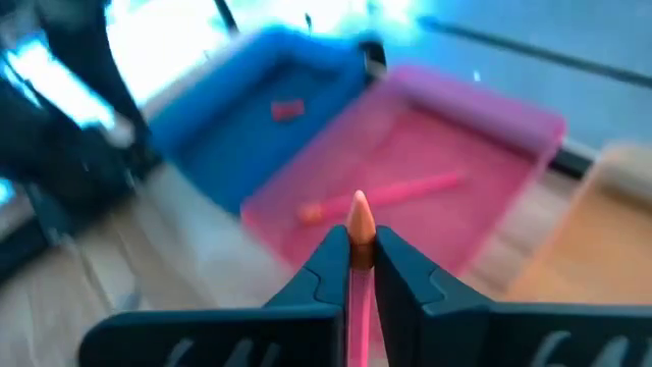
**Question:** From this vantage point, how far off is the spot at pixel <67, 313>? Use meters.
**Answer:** 0.367

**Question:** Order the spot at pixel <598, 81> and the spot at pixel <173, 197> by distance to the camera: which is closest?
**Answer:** spot at pixel <173, 197>

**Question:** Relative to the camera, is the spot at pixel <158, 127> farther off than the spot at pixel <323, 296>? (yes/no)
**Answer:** Yes

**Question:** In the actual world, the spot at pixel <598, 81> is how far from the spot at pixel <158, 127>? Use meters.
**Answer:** 1.737

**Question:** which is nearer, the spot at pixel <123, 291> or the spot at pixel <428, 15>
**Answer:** spot at pixel <123, 291>

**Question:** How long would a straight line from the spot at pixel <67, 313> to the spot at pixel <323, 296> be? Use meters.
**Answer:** 0.442

